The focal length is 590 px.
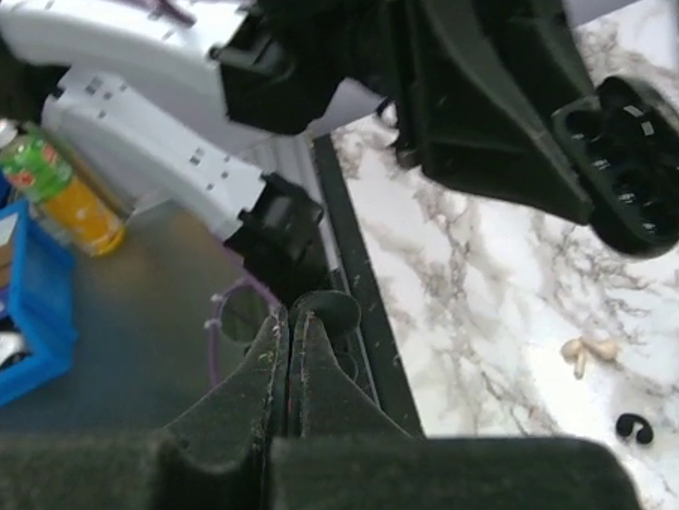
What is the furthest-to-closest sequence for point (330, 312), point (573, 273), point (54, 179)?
point (54, 179) > point (573, 273) > point (330, 312)

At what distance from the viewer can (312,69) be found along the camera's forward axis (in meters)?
0.354

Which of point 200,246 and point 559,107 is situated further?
point 200,246

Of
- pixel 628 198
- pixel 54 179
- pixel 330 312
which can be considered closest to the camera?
pixel 330 312

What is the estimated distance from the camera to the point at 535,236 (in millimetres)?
602

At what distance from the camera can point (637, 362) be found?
0.492 metres

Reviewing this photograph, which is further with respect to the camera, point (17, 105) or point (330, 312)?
point (17, 105)

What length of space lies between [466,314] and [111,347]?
1.396ft

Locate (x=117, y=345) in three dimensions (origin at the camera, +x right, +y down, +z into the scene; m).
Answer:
(-0.270, 0.110, 0.707)

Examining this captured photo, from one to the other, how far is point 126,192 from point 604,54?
0.672 metres

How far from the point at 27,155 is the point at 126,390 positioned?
307mm

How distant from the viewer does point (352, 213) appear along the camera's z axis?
0.712m

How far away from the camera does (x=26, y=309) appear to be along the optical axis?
659mm

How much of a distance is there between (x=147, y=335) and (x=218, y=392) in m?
0.645

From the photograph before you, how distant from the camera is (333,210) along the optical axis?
2.385 feet

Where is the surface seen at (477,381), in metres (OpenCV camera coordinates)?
(0.123, 0.113, 0.530)

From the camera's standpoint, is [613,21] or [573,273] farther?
[613,21]

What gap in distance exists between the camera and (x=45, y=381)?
707 mm

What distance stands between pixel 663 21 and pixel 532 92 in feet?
1.957

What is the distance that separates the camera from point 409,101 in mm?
274

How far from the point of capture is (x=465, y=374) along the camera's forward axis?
21.19 inches

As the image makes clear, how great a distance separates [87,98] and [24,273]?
0.306 metres

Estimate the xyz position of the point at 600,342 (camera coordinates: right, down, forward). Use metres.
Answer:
(0.223, 0.075, 0.509)
